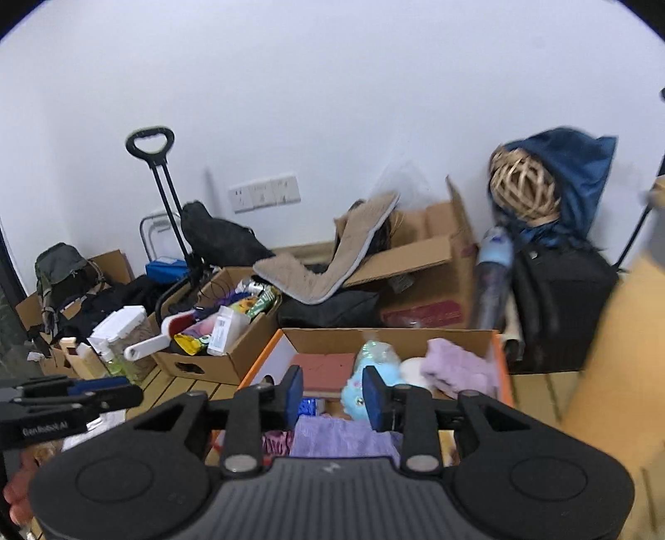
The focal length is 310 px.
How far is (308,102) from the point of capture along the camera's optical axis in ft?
2.71

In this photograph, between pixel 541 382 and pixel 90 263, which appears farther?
pixel 90 263

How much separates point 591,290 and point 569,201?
22.1cm

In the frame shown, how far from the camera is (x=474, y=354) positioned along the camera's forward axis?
374mm

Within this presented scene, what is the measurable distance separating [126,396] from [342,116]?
0.86m

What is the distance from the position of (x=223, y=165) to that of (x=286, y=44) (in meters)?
0.46

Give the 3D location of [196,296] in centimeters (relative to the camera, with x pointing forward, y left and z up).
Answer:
(73.5, 34.8, -6.3)

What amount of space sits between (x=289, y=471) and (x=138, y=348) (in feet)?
1.80

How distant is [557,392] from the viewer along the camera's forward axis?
0.32 m

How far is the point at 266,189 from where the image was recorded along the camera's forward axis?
99.0cm

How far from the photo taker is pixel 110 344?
478 mm

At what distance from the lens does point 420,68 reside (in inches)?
27.59

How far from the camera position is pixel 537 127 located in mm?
672

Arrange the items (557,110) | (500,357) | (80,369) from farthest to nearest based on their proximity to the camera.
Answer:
(557,110) → (80,369) → (500,357)

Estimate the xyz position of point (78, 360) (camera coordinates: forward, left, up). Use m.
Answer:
(0.455, 0.525, -0.168)

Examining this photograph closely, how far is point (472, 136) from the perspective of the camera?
0.75 m

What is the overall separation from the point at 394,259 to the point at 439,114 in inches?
19.97

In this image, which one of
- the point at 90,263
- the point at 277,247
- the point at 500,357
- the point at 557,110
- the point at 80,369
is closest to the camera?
the point at 500,357

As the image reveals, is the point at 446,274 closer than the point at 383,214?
Yes

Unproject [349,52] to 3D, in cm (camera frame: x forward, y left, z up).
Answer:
(72.5, -4.7, 62.9)

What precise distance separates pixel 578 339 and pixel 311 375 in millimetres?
567

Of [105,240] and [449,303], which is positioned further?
[105,240]

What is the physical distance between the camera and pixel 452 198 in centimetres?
56.6
